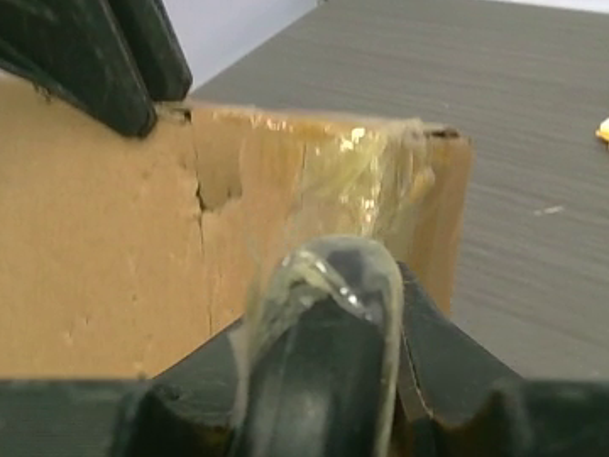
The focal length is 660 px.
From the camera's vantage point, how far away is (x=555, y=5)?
2.483ft

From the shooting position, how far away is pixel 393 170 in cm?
16.4

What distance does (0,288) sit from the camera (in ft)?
0.768

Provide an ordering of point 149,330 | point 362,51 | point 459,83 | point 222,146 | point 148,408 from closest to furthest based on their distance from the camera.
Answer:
point 148,408, point 222,146, point 149,330, point 459,83, point 362,51

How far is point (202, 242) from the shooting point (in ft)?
0.623

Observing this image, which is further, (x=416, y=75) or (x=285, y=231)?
(x=416, y=75)

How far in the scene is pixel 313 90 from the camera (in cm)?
69.0

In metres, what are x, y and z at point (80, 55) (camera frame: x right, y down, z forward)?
(-0.059, -0.046, 0.177)

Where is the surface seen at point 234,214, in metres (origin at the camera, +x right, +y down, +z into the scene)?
(-0.019, -0.004, 0.182)

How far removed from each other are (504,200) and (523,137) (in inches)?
3.33

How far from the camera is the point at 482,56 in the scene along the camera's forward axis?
2.211ft

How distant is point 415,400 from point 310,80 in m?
0.660

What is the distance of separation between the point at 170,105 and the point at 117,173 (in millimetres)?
26

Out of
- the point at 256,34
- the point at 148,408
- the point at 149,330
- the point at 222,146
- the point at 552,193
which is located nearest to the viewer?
the point at 148,408

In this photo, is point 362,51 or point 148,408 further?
point 362,51

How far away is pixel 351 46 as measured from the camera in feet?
2.468

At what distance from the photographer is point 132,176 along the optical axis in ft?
0.650

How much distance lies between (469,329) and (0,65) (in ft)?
1.045

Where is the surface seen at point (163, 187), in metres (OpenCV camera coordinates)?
(-0.040, -0.012, 0.194)

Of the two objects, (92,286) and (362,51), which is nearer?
(92,286)

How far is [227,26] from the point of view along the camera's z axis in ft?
2.764
